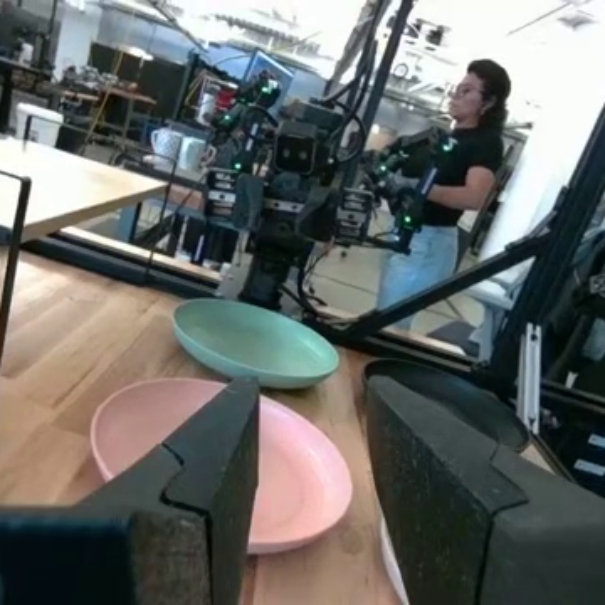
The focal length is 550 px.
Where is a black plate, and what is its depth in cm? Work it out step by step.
Position in the image: (432, 377)
Edge pixels: (371, 363), (526, 431)
Size in the image = √((526 - 371)² + (431 - 363)²) = 169 px
Physical size ≈ 20.5 cm
Depth = focal length × physical size / size in the image = 550 × 20.5 / 169 = 66.7 cm
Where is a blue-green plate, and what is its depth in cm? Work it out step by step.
Position in the image: (246, 341)
Edge pixels: (173, 323), (336, 366)
Size in the image = √((336 - 173)² + (366 - 323)²) = 169 px
Physical size ≈ 18.8 cm
Depth = focal length × physical size / size in the image = 550 × 18.8 / 169 = 61.2 cm
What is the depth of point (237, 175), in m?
0.590
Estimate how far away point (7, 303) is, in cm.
35.2
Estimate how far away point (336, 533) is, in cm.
38.9
